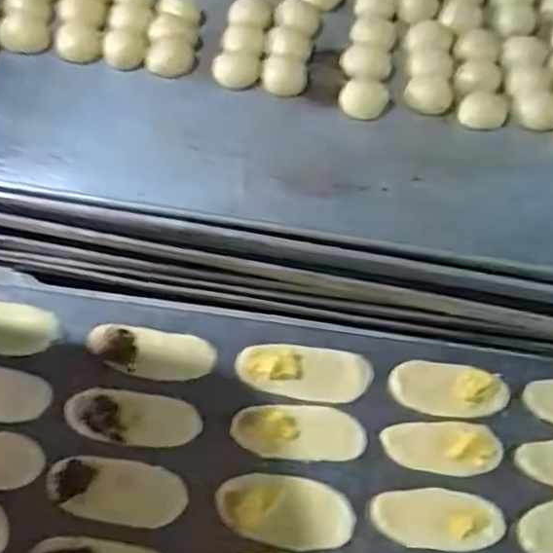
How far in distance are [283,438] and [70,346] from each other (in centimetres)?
21.7

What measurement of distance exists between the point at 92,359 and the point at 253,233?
0.628 feet

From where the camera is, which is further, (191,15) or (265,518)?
(191,15)

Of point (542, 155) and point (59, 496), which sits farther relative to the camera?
point (542, 155)

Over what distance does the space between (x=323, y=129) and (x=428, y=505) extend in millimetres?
372

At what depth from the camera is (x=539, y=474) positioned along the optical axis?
58.3 centimetres

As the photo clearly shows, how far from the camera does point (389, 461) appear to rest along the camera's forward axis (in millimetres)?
569

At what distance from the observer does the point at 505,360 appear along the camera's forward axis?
0.68 m

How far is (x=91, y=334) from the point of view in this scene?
22.85 inches

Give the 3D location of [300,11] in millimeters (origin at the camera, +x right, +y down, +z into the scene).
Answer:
(21, -280, 702)

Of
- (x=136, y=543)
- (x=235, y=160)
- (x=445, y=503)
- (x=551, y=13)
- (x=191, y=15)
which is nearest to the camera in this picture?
(x=136, y=543)

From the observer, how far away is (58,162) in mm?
597

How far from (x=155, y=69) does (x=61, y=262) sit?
224mm

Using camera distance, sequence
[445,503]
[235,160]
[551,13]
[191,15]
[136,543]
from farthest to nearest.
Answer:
[551,13] > [191,15] > [235,160] > [445,503] > [136,543]

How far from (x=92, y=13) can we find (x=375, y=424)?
0.50 metres

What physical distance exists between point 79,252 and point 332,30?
1.207 ft

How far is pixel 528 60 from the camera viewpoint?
2.373 feet

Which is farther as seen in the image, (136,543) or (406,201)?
(406,201)

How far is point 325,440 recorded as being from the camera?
56.8 cm

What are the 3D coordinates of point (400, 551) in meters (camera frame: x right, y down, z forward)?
(0.104, 0.238, 0.535)

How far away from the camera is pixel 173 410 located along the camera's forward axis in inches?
22.03

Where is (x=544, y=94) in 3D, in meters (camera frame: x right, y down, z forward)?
(0.266, -0.180, 0.686)

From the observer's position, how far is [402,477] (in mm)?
564
